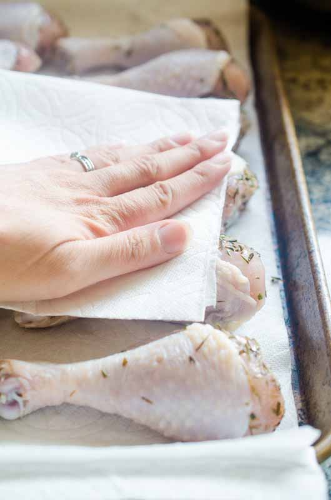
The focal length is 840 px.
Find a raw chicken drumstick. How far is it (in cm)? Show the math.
Position in the image: (229, 289)
Endpoints: (19, 325), (263, 278)
Span in pixels = √((263 - 19)² + (325 - 278)²) = 248 px
True span ≈ 13.0 cm
Depth = focal length × true span / span in pixels = 840 × 13.0 / 248 = 44.0 cm
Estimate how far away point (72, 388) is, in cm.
40.3
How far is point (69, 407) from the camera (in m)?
0.417
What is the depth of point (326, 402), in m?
0.409
